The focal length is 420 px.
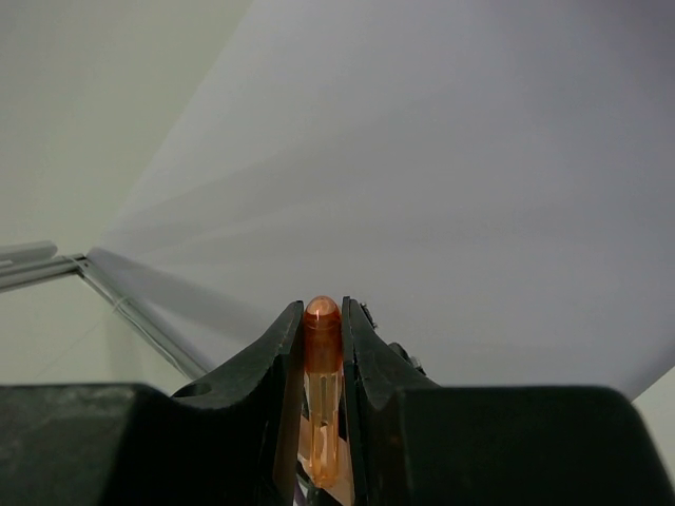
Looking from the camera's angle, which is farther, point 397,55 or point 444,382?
point 444,382

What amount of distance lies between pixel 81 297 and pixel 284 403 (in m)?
0.854

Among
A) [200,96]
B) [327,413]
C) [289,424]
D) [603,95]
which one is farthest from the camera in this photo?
[200,96]

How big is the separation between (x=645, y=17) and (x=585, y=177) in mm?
229

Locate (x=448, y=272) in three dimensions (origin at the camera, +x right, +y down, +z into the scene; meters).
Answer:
(0.184, 0.028, 0.701)

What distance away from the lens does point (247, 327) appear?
79.1cm

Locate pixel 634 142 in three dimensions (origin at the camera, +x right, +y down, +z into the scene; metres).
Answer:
(0.439, -0.168, 0.613)

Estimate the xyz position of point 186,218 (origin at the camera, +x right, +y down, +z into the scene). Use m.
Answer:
(-0.285, -0.069, 0.772)

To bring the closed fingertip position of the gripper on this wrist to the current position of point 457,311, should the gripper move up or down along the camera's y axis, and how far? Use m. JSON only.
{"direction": "down", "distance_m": 0.076}

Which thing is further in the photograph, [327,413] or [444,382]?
[444,382]

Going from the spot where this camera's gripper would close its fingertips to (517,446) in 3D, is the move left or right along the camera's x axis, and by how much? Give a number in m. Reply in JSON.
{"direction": "right", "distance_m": 0.018}

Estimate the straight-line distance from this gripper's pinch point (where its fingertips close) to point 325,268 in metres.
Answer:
0.591

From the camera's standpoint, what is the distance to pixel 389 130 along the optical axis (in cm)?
67.5

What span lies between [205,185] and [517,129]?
534 mm

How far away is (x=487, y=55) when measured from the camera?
0.629m

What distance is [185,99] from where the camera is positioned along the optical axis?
74.6 cm

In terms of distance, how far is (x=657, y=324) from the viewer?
652 mm

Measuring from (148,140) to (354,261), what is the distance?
449 mm

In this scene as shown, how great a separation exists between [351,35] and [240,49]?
0.620 ft

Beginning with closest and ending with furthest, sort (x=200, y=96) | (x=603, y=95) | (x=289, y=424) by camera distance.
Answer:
(x=289, y=424) → (x=603, y=95) → (x=200, y=96)

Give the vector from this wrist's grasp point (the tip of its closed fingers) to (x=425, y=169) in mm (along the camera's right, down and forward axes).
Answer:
(145, -160, 527)

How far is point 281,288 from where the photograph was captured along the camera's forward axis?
30.01 inches

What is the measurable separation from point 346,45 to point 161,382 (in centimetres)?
68.8

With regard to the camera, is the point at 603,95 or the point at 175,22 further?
the point at 175,22

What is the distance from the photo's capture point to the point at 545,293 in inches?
26.66

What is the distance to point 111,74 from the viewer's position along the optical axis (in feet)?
2.523

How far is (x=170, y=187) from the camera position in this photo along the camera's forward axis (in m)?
0.766
